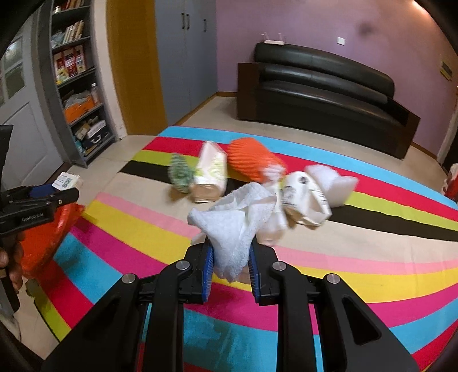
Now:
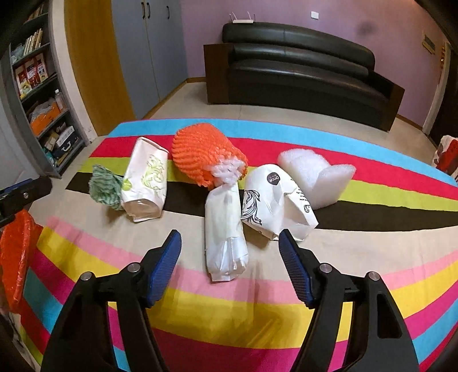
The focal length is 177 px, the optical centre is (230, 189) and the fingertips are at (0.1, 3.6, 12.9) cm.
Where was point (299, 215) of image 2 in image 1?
[318, 206]
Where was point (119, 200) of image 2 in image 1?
[188, 183]
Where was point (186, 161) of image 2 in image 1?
[244, 162]
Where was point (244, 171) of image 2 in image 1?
[283, 174]
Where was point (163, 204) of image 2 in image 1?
[224, 190]
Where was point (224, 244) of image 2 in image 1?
[270, 217]
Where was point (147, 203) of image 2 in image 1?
[213, 187]
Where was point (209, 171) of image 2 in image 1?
[260, 171]
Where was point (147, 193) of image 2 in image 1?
[213, 180]
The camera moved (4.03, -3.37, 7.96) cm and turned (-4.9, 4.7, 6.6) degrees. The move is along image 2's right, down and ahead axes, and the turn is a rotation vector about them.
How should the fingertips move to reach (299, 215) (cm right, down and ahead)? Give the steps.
Same point in image 1: (318, 206)
Lens distortion: small
With the camera's turn undone = (318, 206) rotated by (4.9, -4.7, -6.6) degrees = (301, 181)
Shift in y = 181 − 215 = -34 px
Pixels from centre = 181 − 189 = -8 px
Depth = (focal length × move down − pixels from centre × move ahead) / shift = (177 × (-3.37) − (-8) × 7.96) / (-34) = (-596.49 − (-63.68)) / (-34) = -532.81 / (-34) = 15.7 cm
Right of the camera ≈ 6.5 cm
Down from the camera ≈ 2.5 cm
From the fingertips = (right, down, depth) − fingertips = (6.5, 2.5, 15.7) − (0.1, 3.6, 12.9) = (6.4, -1.1, 2.8) cm
Between the fingers? no
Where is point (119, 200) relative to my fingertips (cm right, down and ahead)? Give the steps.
Same point in image 1: (188, 183)
Lens distortion: too large to triangulate
Estimated depth ≈ 17.1 cm
Right of the camera ≈ -12.5 cm
Down from the camera ≈ 1.3 cm
From the fingertips = (right, down, depth) − fingertips = (-12.5, 1.3, 17.1) − (0.1, 3.6, 12.9) = (-12.6, -2.3, 4.2) cm
Between the fingers? no
